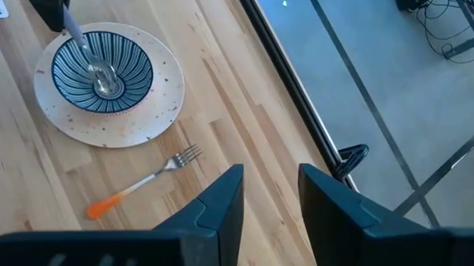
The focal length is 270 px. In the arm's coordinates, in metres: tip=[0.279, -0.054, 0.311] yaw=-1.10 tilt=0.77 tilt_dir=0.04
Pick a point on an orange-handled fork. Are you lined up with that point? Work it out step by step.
Orange-handled fork: at (179, 161)
Spot straight below the gripper: (172, 206)
Gap right in the picture: about 0.003 m
Gap up in the picture: about 0.070 m
Picture right, in the arm's axes = (cos(yaw), sin(yaw)) = (cos(-1.10), sin(-1.10)) = (0.454, -0.891)
Picture up, in the arm's axes = (-sin(yaw), cos(yaw)) = (0.891, 0.454)
Move = gap right * picture right + gap up * picture up = 0.003 * (0.454, -0.891) + 0.070 * (0.891, 0.454) = (0.064, 0.029) m
New position = tip + move = (0.279, -0.054) + (0.064, 0.029) = (0.343, -0.025) m
Distance to move = sqrt(0.064^2 + 0.029^2) = 0.070 m
Lined up (within 0.02 m)? 0.070 >= 0.02, so no
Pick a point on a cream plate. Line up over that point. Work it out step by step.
Cream plate: at (124, 129)
Spot straight below the gripper: (172, 206)
Gap right in the picture: about -0.083 m
Gap up in the picture: about 0.110 m
Picture right, in the arm's axes = (cos(yaw), sin(yaw)) = (cos(-1.10), sin(-1.10)) = (0.454, -0.891)
Picture up, in the arm's axes = (-sin(yaw), cos(yaw)) = (0.891, 0.454)
Move = gap right * picture right + gap up * picture up = -0.083 * (0.454, -0.891) + 0.110 * (0.891, 0.454) = (0.060, 0.124) m
New position = tip + move = (0.279, -0.054) + (0.060, 0.124) = (0.339, 0.070) m
Distance to move = sqrt(0.060^2 + 0.124^2) = 0.138 m
Lined up to begin with (within 0.02 m)? 0.138 >= 0.02, so no
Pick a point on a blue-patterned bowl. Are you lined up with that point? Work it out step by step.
Blue-patterned bowl: at (113, 47)
Spot straight below the gripper: (172, 206)
Gap right in the picture: about -0.112 m
Gap up in the picture: about 0.218 m
Picture right, in the arm's axes = (cos(yaw), sin(yaw)) = (cos(-1.10), sin(-1.10)) = (0.454, -0.891)
Picture up, in the arm's axes = (-sin(yaw), cos(yaw)) = (0.891, 0.454)
Move = gap right * picture right + gap up * picture up = -0.112 * (0.454, -0.891) + 0.218 * (0.891, 0.454) = (0.143, 0.199) m
New position = tip + move = (0.279, -0.054) + (0.143, 0.199) = (0.422, 0.145) m
Distance to move = sqrt(0.143^2 + 0.199^2) = 0.245 m
Lined up (within 0.02 m)? 0.245 >= 0.02, so no
